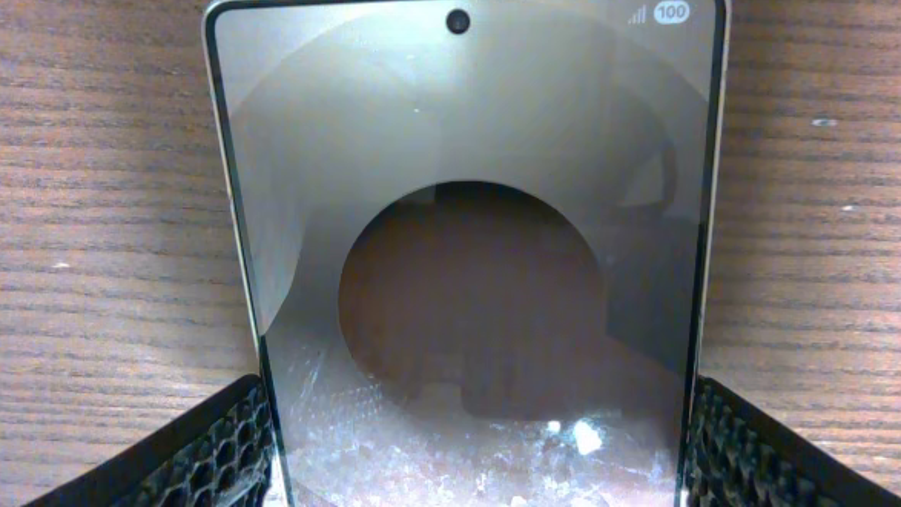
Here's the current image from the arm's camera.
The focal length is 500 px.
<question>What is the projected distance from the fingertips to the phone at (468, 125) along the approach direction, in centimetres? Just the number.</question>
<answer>1.1</answer>
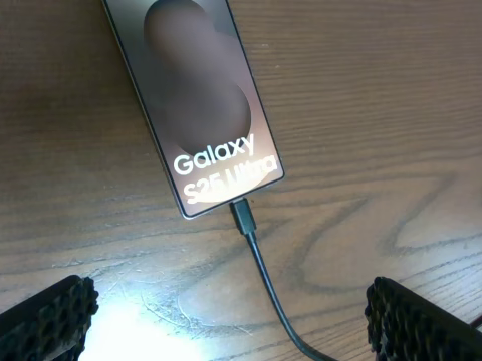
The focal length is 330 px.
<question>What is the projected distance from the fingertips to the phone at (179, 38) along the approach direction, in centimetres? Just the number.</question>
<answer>15.0</answer>
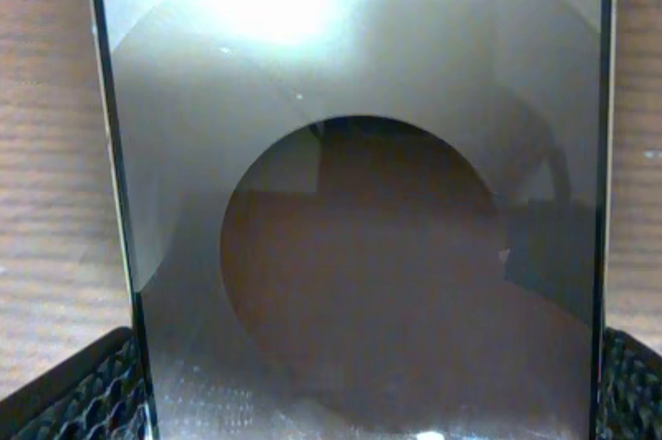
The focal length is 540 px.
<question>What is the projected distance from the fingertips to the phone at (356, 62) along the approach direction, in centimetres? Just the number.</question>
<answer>1.3</answer>
